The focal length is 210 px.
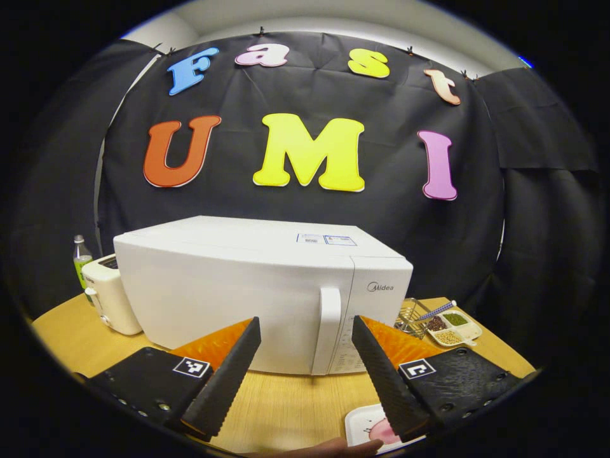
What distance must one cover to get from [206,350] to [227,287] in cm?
12.3

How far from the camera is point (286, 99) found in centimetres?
57.3

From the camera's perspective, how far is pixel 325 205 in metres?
0.611

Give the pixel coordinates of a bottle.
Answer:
[80,257]

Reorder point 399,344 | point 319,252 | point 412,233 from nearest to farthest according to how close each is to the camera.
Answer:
point 399,344, point 319,252, point 412,233

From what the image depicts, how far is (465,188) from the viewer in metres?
0.616

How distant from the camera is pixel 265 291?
0.682ft

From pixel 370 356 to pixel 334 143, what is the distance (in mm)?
644

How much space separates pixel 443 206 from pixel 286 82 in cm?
78.2

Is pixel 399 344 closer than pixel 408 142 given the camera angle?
Yes

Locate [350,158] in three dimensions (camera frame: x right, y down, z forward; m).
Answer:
(0.144, -0.256, 0.604)

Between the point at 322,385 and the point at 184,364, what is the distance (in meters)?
0.285

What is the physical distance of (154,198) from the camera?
1.815 ft

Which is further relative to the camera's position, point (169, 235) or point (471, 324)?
point (471, 324)

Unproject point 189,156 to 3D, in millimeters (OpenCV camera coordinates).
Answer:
(-387, -272, 557)

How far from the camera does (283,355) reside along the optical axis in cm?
23.1

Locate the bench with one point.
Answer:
(282, 407)

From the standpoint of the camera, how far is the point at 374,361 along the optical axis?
87mm

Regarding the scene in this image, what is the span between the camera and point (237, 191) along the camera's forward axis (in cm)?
58.7
